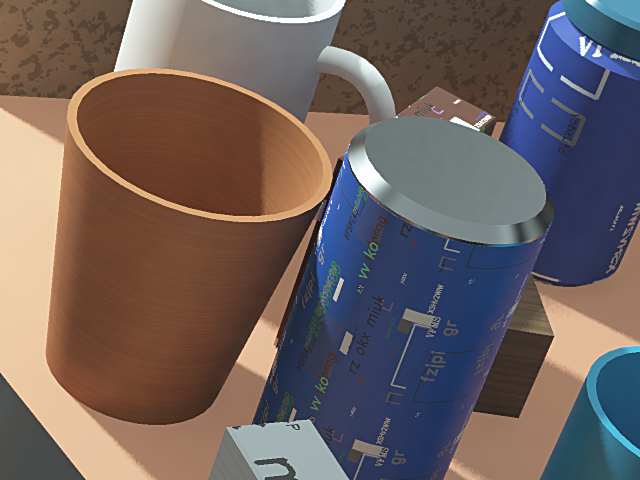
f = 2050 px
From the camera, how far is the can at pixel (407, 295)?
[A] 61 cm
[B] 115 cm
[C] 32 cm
A
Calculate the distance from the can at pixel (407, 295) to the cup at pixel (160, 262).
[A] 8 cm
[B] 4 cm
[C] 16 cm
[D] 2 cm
A
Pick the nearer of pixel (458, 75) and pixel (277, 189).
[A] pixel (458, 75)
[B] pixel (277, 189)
B
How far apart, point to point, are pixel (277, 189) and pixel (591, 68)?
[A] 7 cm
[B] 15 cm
B
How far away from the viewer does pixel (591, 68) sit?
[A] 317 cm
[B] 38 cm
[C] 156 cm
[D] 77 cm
D
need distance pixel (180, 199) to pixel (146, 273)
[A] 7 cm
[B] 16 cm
A
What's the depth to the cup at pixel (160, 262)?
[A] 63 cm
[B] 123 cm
A
